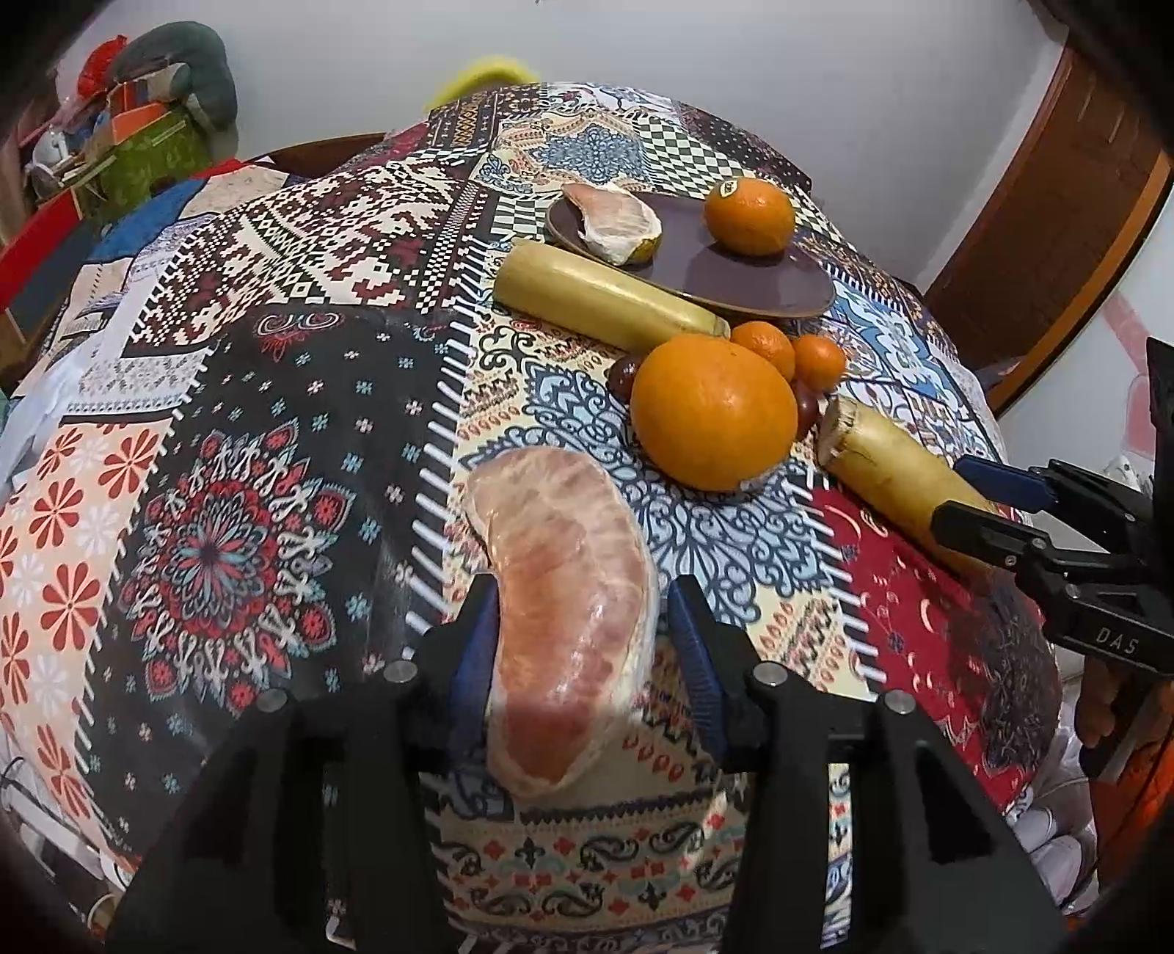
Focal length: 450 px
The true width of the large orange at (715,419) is six centimetres.
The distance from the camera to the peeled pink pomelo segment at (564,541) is twelve centimetres.
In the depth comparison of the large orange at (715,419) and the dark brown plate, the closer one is the large orange.
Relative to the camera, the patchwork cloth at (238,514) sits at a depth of eleven centimetres.
